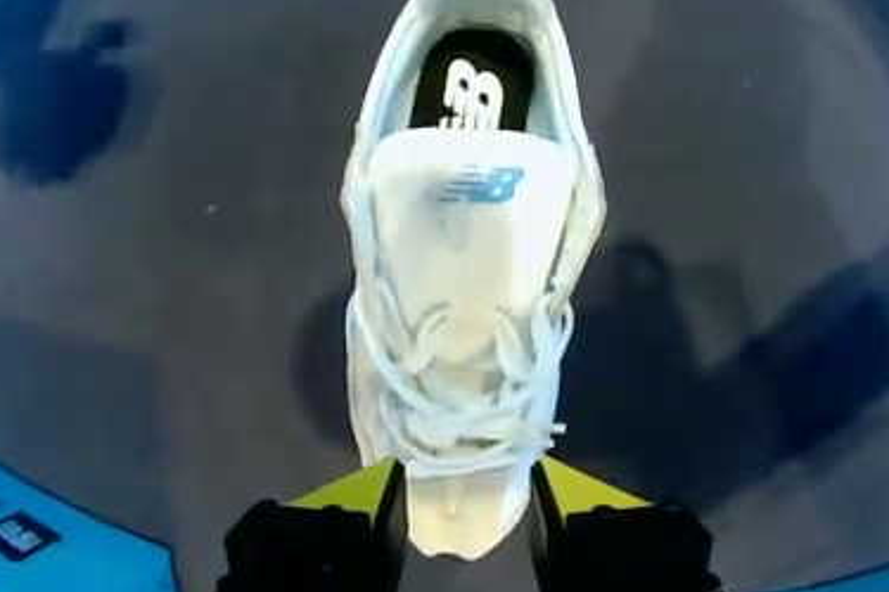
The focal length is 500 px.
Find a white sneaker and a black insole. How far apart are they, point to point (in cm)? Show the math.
White sneaker: at (470, 185), depth ≈ 16.6 cm
Black insole: at (477, 79), depth ≈ 22.8 cm
Difference across the image ≈ 6.3 cm
Depth difference = 22.8 − 16.6 = 6.2 cm
Straight-line distance = √(difference across the image² + depth difference²) = √(6.3² + 6.2²) = 8.8 cm
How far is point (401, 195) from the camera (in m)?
0.169
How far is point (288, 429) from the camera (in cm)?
27.7
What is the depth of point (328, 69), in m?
0.284
